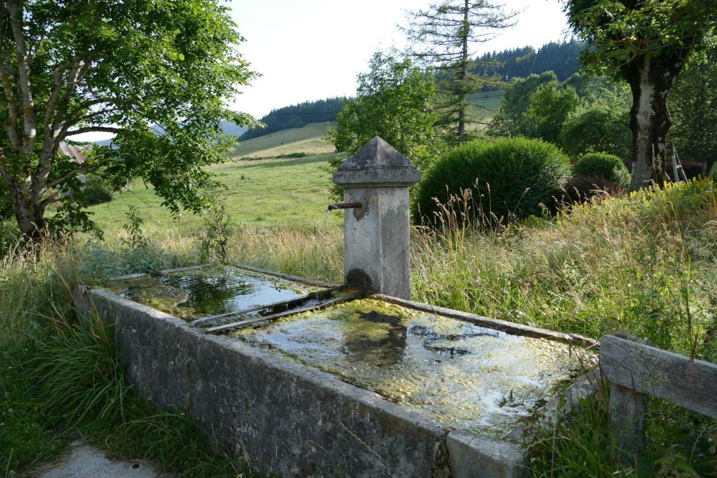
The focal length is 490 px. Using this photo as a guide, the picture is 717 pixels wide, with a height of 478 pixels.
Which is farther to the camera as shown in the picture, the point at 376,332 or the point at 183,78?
the point at 183,78

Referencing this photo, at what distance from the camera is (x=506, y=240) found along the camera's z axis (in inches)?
234

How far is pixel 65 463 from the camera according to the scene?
3314 millimetres

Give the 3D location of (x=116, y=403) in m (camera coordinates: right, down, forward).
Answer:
(-1.85, 1.26, 3.78)

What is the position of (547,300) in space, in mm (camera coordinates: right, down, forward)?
(1738, 561, 4539)

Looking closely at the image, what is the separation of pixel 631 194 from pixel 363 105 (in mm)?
9326

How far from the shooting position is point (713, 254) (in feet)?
14.5

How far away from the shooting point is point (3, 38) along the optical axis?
841 centimetres

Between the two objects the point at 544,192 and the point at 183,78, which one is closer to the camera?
the point at 183,78

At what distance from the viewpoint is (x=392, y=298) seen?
4.03m

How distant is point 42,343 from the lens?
431 cm

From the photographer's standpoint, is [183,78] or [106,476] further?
[183,78]

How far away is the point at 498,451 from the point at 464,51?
25.0 m

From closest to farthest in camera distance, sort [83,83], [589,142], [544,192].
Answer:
1. [83,83]
2. [544,192]
3. [589,142]

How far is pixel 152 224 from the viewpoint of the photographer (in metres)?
19.8

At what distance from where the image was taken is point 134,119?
866cm

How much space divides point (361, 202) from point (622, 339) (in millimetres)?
2532

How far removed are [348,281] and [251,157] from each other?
52.0 meters

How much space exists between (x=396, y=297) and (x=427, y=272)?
140 centimetres

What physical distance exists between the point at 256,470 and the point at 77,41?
7.30 metres

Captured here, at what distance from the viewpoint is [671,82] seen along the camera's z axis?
11.3 m

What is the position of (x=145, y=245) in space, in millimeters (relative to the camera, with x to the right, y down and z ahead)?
(-2896, 91, 6711)

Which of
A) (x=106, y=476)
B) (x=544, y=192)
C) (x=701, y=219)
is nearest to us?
(x=106, y=476)
